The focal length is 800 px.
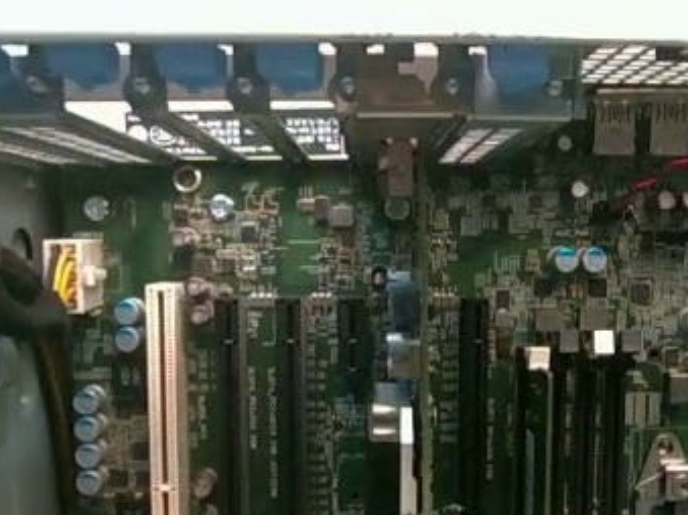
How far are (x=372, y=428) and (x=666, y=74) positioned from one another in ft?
0.411

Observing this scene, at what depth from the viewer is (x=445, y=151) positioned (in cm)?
22.6

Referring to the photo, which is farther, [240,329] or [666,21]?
[240,329]

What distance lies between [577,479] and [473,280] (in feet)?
0.252

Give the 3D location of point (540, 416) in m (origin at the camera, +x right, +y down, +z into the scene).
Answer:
(0.062, 0.050, 0.246)

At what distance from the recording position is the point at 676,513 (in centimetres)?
26.5

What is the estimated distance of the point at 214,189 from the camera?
27.2 cm

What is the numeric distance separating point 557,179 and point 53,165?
16.5 cm

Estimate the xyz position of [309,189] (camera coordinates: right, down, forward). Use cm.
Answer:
(-1.1, -2.2, 27.1)

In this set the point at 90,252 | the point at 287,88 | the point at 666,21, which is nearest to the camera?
the point at 666,21

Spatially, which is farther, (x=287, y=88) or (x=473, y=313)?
(x=473, y=313)

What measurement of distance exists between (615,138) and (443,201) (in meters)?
0.059

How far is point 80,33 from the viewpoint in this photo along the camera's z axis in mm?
123

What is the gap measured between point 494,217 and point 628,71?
0.070m

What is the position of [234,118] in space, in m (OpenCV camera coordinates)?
(-0.023, -0.029, 0.174)

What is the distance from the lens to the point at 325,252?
10.66 inches

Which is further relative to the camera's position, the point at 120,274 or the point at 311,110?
the point at 120,274

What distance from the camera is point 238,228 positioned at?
27.2 centimetres

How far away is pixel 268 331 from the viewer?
27.2 cm

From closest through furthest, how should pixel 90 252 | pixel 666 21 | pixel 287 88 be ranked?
pixel 666 21 < pixel 287 88 < pixel 90 252

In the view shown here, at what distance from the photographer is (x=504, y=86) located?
6.14 inches

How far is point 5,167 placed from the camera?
0.808 feet

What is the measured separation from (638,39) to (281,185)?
166mm
